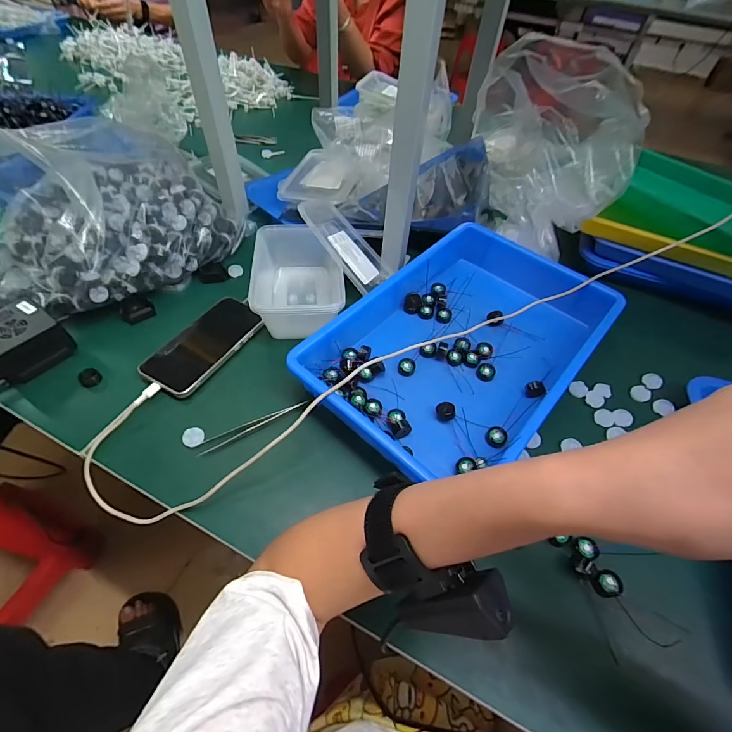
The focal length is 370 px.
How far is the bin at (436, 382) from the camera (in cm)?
45.3
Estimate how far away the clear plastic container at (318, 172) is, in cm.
68.5
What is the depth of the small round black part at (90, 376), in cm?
44.1
